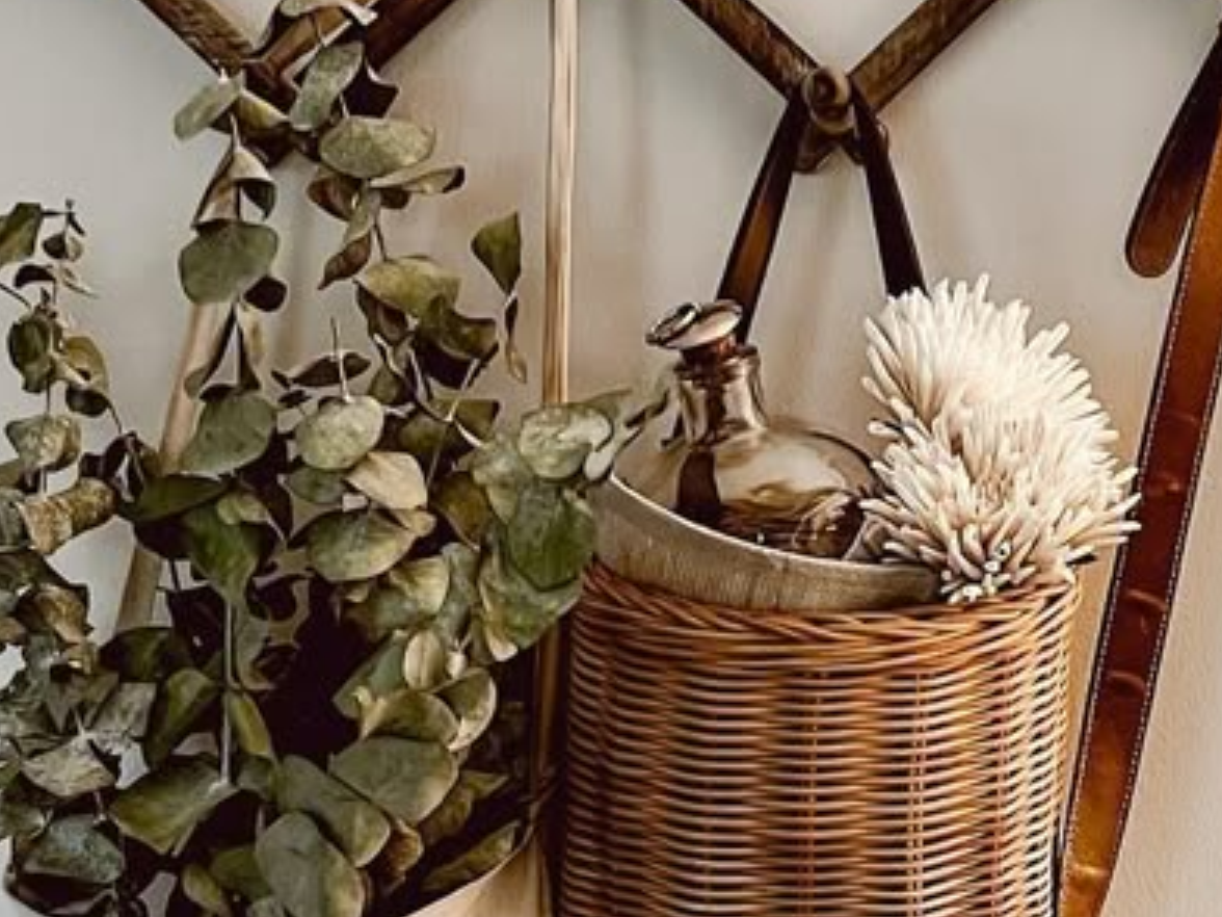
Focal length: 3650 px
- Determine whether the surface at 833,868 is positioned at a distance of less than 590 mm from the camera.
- No
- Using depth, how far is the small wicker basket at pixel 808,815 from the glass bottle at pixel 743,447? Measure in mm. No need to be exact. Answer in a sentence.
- The 3D distance between the small wicker basket at pixel 808,815 and the glass bottle at pixel 743,447 comes to 132 mm.
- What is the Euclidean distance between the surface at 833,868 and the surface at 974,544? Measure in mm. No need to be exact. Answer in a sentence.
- The actual distance between the surface at 833,868 and the surface at 974,544 is close to 116 mm.
